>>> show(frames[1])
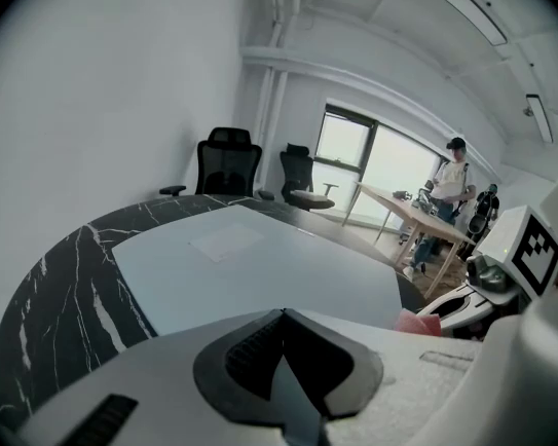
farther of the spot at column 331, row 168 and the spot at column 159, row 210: spot at column 331, row 168
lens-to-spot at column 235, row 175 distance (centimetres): 120.2
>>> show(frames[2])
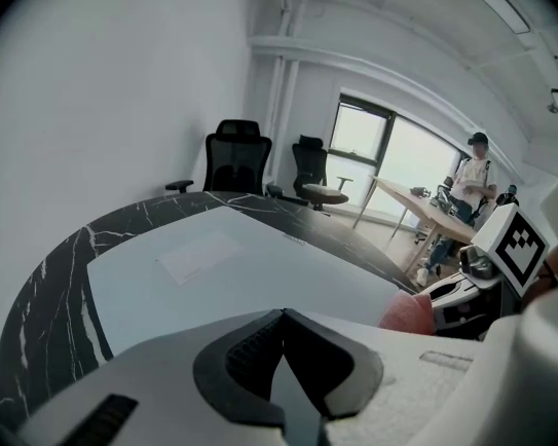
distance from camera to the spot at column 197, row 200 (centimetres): 43.8
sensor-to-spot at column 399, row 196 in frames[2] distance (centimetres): 115.5
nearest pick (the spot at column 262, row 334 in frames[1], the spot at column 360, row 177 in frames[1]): spot at column 262, row 334 in frames[1]
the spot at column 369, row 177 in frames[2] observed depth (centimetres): 235.8
